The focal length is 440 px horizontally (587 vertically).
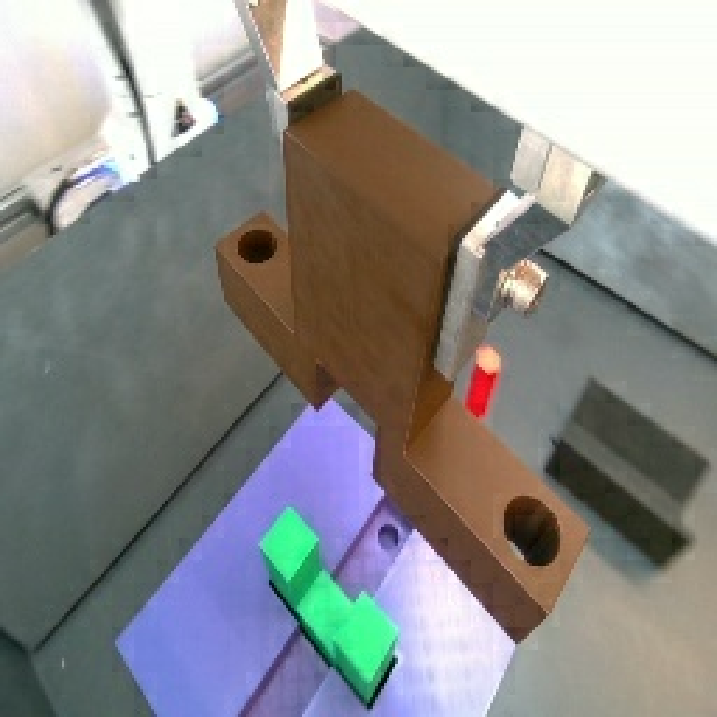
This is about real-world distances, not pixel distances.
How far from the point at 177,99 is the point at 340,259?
513 millimetres

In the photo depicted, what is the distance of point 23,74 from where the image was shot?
0.68 m

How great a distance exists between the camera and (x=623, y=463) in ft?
1.46

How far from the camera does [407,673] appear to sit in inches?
12.39

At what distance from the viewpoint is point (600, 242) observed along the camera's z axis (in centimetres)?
56.5

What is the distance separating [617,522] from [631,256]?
27.4 centimetres

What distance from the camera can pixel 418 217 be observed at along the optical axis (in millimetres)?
119

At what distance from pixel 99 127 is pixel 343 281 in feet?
2.79

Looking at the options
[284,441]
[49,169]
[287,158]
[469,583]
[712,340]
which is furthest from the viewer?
[49,169]

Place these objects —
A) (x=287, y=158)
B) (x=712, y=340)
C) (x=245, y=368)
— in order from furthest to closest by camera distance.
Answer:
(x=712, y=340), (x=245, y=368), (x=287, y=158)

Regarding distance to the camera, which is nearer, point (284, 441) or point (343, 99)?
point (343, 99)

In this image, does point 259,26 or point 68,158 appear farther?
point 68,158

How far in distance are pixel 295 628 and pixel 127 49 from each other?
0.49 metres

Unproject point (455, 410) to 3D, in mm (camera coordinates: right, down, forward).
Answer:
(44, 15, 183)

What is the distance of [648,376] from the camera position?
50.4cm

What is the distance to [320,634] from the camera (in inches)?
12.48

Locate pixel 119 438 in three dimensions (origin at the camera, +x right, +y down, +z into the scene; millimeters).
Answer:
(-214, 53, 404)

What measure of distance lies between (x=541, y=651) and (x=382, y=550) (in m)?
0.15

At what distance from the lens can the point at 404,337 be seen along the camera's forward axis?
136 millimetres

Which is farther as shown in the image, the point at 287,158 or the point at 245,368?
the point at 245,368

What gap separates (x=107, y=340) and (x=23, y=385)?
0.226ft

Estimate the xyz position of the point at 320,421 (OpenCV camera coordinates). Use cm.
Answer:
(-2.8, 4.2, 41.5)

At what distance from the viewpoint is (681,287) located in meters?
0.52
